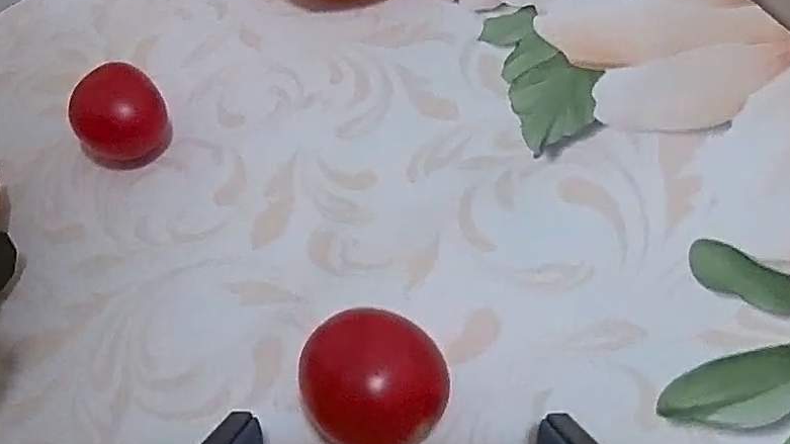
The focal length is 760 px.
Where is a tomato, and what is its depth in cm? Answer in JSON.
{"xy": [371, 382], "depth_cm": 15.3}
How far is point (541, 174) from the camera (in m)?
0.208
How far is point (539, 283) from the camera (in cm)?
18.7
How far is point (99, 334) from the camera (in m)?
0.196
